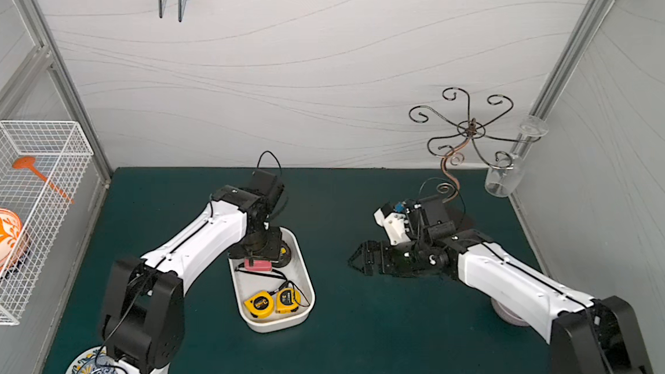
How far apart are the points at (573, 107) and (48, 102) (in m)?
1.24
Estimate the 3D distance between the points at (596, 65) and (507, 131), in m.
0.29
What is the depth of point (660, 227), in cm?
77.4
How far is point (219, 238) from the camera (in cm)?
61.1
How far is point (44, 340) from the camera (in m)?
0.95
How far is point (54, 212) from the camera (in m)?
0.69
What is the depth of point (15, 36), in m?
0.87
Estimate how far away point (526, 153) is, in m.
1.19
